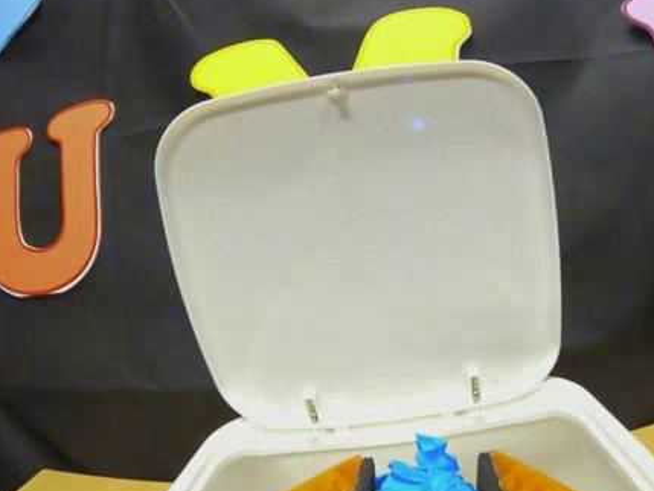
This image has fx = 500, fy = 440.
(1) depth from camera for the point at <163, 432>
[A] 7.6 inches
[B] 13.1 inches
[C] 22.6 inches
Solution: [C] 22.6 inches
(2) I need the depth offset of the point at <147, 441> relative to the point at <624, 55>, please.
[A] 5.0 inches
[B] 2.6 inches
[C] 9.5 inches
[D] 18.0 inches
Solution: [A] 5.0 inches
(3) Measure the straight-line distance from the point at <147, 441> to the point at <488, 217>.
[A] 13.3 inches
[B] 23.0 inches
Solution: [B] 23.0 inches
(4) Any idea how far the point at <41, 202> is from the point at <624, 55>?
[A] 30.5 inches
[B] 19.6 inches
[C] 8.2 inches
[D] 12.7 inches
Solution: [A] 30.5 inches
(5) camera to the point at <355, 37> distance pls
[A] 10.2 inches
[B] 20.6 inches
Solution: [B] 20.6 inches
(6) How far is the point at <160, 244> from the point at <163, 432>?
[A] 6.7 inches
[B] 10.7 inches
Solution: [B] 10.7 inches
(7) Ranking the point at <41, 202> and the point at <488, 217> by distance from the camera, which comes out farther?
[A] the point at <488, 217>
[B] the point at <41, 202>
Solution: [B] the point at <41, 202>
